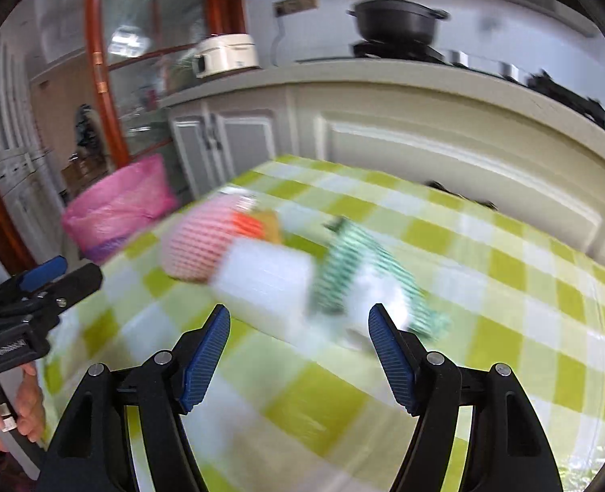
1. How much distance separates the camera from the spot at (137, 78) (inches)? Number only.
31.1
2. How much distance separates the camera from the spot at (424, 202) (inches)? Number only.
13.1
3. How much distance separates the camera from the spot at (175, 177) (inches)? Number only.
48.6
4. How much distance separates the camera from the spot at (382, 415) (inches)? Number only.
5.4
